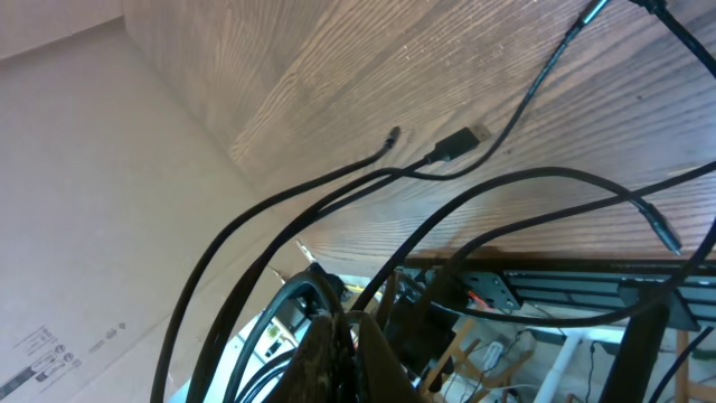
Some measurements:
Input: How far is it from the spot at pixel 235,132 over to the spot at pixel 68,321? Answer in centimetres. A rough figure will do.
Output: 53cm.
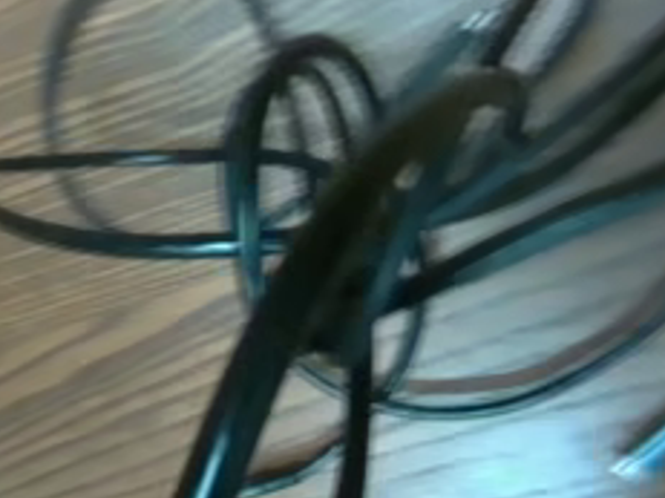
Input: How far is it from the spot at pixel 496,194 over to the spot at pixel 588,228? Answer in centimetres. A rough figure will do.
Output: 3cm.
